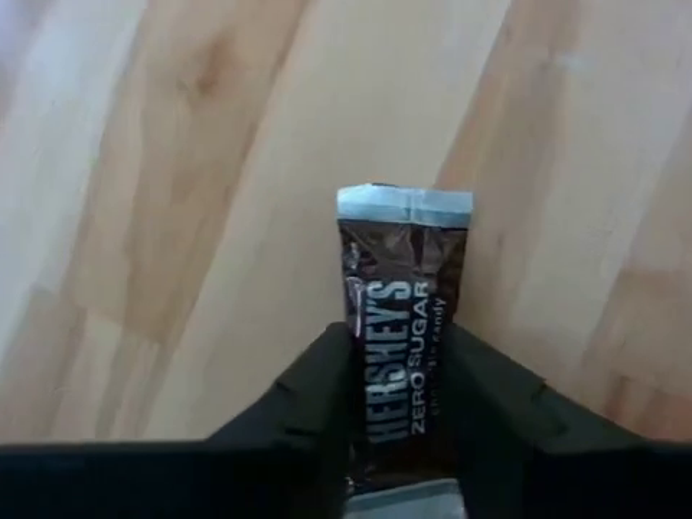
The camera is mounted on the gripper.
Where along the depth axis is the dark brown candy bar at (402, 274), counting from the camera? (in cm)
9.6 cm
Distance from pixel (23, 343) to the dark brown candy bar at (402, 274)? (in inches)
3.9 in
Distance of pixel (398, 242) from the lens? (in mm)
97 mm
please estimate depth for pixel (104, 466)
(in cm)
3.5 cm
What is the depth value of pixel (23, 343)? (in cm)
12.0 cm
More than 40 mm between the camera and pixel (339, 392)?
Yes
